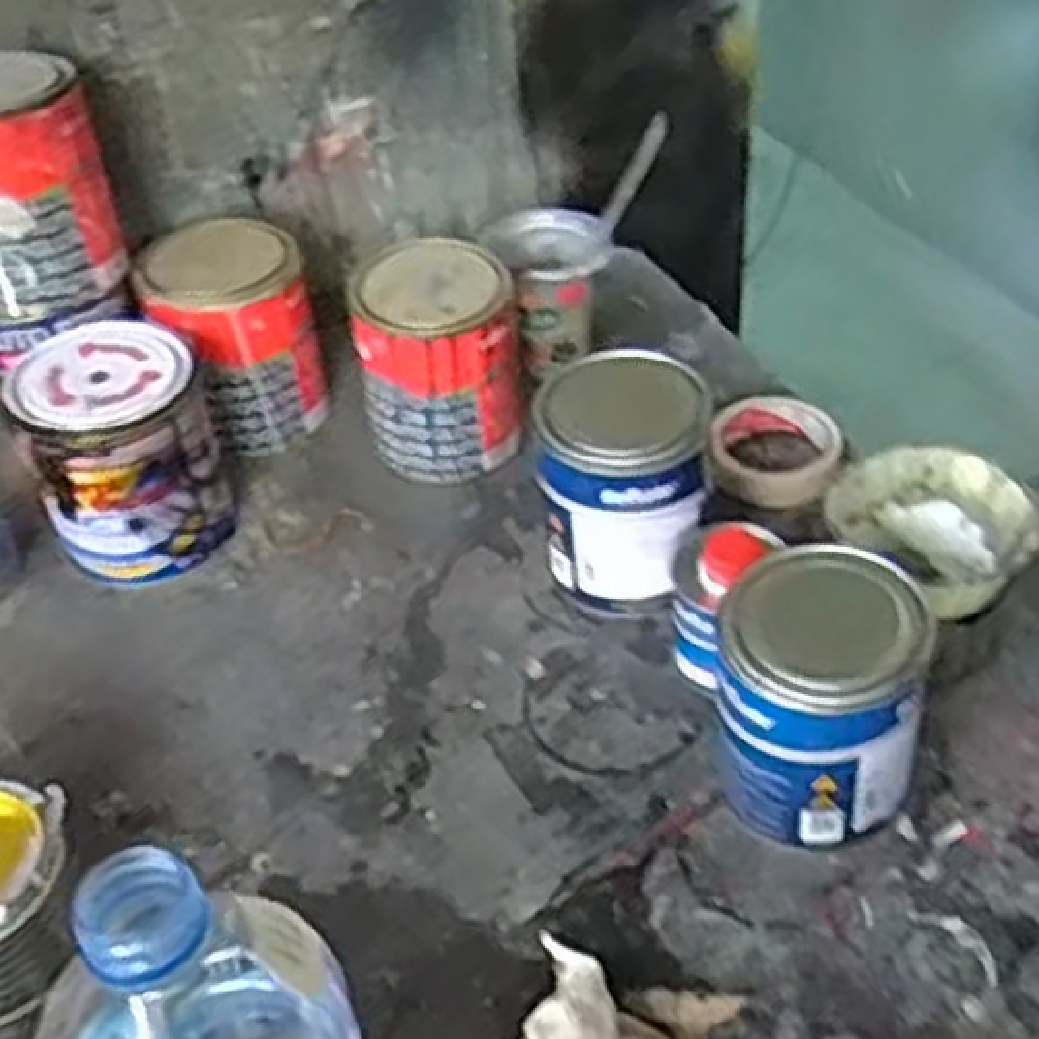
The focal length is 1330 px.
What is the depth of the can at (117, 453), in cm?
84.7
